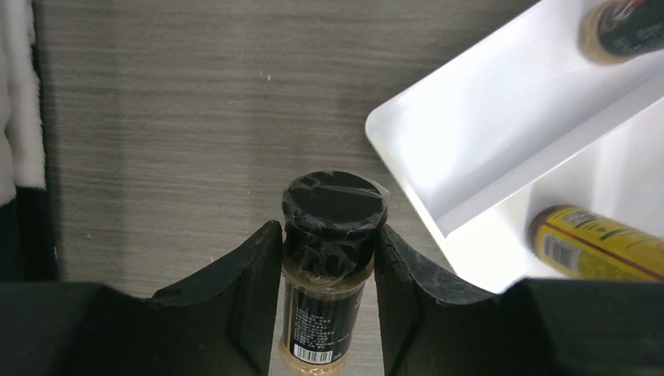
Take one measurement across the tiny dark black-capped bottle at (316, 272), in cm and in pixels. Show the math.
Real span ≈ 3.5 cm
Opposite edges: (283, 272), (370, 274)
Apparent span = √((370 − 283)² + (274 − 272)²) = 87 px
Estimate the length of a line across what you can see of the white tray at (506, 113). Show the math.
Real span ≈ 13.6 cm
Opposite edges: (480, 41), (588, 206)
Apparent span = √((588 − 480)² + (206 − 41)²) = 197 px
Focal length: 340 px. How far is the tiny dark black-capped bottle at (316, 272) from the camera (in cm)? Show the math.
Depth = focal length × real span / apparent span = 340 × 3.5 / 87 = 13.7 cm
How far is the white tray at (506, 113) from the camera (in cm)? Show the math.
Depth = focal length × real span / apparent span = 340 × 13.6 / 197 = 23.5 cm
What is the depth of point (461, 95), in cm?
22.6
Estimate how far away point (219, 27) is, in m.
0.230
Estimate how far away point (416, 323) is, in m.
0.073
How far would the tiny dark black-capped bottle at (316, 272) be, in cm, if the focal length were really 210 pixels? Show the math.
Depth = focal length × real span / apparent span = 210 × 3.5 / 87 = 8.4 cm
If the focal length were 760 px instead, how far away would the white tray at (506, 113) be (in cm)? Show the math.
Depth = focal length × real span / apparent span = 760 × 13.6 / 197 = 52.5 cm
